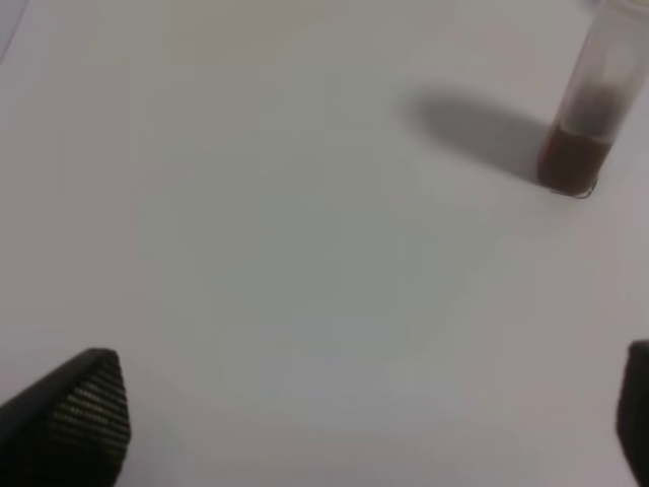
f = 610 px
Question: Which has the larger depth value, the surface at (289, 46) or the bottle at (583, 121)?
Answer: surface at (289, 46)

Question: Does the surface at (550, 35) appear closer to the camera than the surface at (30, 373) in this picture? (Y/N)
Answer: N

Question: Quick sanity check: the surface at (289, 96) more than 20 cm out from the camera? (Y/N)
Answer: Y

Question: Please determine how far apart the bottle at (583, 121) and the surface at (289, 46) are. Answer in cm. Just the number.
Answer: 24.5

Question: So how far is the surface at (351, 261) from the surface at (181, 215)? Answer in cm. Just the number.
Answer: 11.4

